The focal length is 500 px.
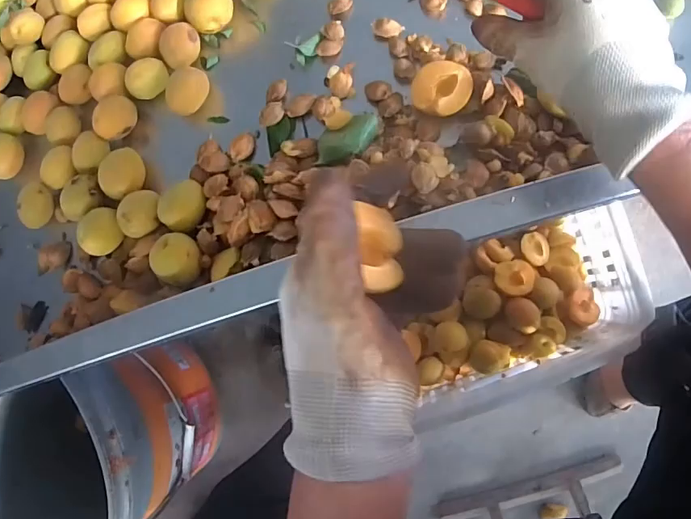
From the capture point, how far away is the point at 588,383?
0.682 meters

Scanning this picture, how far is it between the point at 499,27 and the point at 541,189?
0.111 metres

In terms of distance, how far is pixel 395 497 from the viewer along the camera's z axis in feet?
0.731

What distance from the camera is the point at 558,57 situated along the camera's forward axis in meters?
0.215

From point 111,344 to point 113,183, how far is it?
0.135 m

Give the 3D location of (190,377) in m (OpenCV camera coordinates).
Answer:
(-0.239, 0.174, 0.709)

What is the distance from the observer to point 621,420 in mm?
711

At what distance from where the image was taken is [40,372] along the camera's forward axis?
1.173 feet

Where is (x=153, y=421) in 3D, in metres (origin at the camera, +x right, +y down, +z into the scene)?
(-0.244, 0.194, 0.560)

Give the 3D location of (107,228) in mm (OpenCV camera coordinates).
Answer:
(-198, -27, 377)

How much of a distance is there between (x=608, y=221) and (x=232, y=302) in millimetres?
398

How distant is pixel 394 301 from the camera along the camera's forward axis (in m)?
0.269

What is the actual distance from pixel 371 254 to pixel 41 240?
0.355 m

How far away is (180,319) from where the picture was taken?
1.117 ft

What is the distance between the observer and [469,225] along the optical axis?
312 mm

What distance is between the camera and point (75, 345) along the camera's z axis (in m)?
0.348

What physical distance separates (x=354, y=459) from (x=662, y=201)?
0.636 ft

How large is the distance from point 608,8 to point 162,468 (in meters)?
0.650
